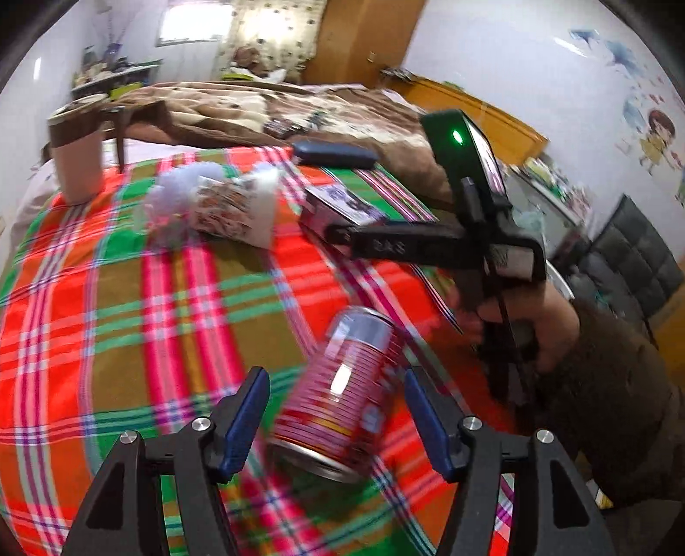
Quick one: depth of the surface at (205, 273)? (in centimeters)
19.3 cm
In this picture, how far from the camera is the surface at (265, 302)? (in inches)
7.5 in
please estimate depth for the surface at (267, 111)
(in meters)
0.872 m
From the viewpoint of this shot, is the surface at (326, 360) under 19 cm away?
yes
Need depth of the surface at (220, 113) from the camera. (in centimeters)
69.7 cm
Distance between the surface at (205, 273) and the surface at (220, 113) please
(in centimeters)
80.4 cm
